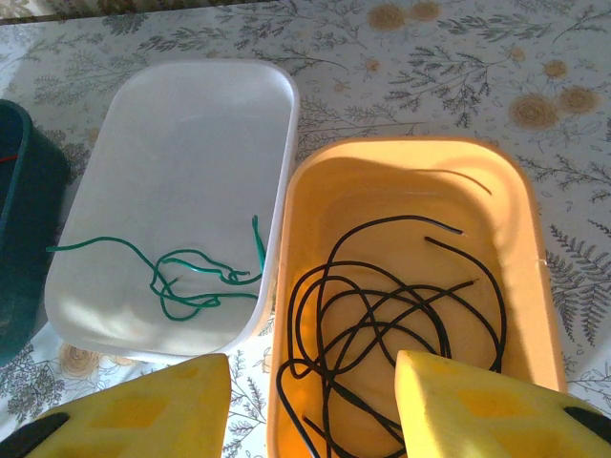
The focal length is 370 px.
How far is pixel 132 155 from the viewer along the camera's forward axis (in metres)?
0.335

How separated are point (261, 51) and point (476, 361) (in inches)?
14.22

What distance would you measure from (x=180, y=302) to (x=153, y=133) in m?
0.166

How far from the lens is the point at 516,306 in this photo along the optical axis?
0.810ft

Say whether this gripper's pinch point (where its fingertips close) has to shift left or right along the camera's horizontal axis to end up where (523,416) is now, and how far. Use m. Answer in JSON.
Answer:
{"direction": "right", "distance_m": 0.036}

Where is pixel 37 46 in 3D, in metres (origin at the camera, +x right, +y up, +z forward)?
(-0.331, 0.223, 0.451)

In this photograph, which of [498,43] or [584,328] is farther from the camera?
[498,43]

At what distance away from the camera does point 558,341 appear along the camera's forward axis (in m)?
0.208

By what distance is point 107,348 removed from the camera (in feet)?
0.789

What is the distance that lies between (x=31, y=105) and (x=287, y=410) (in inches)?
17.27

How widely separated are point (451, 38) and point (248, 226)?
0.279 meters

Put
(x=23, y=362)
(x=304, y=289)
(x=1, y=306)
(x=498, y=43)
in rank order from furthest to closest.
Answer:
(x=498, y=43), (x=23, y=362), (x=1, y=306), (x=304, y=289)

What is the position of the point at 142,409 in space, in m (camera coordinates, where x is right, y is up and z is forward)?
(-0.031, -0.034, 0.070)

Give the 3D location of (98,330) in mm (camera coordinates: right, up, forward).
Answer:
(-157, -77, 277)

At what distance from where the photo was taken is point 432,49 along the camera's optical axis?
1.223ft

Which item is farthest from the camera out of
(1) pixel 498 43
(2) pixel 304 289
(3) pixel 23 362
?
(1) pixel 498 43

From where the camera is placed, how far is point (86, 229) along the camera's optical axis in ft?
0.941

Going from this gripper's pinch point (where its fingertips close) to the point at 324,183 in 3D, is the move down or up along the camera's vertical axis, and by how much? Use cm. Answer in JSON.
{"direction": "up", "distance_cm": 7.1}

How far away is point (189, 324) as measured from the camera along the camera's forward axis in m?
0.303

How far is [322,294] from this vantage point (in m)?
0.268

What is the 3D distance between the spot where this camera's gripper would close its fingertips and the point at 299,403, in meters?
0.181

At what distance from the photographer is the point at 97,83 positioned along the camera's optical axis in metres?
0.416

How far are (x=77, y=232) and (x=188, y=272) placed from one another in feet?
0.292

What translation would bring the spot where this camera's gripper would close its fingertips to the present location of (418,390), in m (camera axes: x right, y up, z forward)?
(0.022, 0.002, -0.016)

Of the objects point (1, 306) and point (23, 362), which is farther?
point (23, 362)

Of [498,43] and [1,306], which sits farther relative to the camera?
[498,43]
